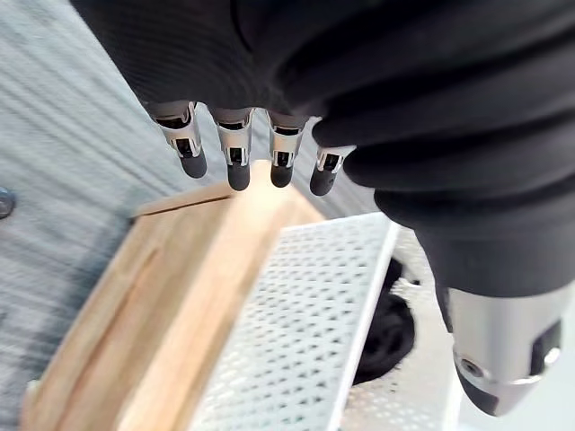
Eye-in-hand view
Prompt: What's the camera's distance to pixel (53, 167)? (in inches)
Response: 19.1 inches.

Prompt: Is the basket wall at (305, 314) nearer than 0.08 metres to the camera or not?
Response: No.

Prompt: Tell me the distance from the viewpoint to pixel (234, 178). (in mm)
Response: 188 millimetres.

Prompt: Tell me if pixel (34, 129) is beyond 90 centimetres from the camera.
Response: No.

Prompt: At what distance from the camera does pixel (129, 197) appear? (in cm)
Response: 57.1 centimetres.

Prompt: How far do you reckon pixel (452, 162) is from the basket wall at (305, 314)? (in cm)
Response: 14.6 centimetres.

